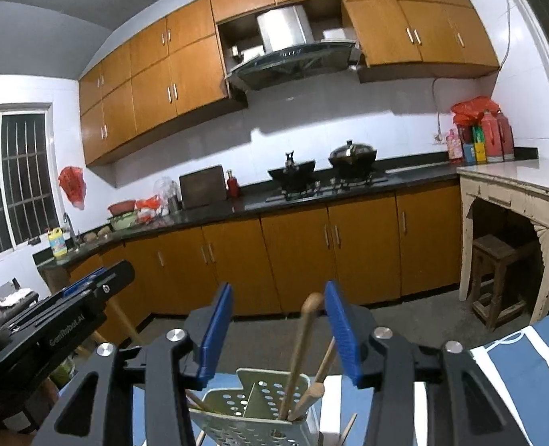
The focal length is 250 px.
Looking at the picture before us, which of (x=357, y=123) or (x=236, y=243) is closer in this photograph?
(x=236, y=243)

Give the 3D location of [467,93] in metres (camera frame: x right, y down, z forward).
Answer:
(1.598, -1.087, 1.361)

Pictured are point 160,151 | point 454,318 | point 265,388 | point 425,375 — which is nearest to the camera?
point 425,375

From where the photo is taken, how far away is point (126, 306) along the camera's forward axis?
1.59 meters

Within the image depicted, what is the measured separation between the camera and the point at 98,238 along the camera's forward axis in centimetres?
184.2

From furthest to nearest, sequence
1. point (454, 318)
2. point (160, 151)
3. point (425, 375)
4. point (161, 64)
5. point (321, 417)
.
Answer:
point (160, 151) → point (161, 64) → point (454, 318) → point (321, 417) → point (425, 375)

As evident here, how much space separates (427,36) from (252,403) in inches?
77.48

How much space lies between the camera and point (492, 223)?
1054mm

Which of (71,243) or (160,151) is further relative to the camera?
(160,151)

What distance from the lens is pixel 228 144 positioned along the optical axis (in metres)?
1.92

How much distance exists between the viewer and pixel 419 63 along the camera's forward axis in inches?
45.25

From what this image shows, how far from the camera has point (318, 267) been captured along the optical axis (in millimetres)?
1411

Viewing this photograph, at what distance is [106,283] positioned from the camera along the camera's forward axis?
139mm

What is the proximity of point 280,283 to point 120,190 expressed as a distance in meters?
2.00

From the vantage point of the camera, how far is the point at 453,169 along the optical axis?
1.22 metres

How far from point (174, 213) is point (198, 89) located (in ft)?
3.41

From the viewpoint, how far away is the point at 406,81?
1487 mm

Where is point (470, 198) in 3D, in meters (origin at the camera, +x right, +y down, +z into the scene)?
(1.012, -0.130, 0.981)

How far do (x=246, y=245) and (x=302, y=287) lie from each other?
16.78 inches

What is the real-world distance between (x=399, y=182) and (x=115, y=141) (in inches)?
85.50

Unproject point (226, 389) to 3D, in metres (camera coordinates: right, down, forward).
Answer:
(-0.060, 0.204, 0.249)

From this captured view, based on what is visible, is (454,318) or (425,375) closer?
(425,375)

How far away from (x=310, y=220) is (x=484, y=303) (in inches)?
45.78
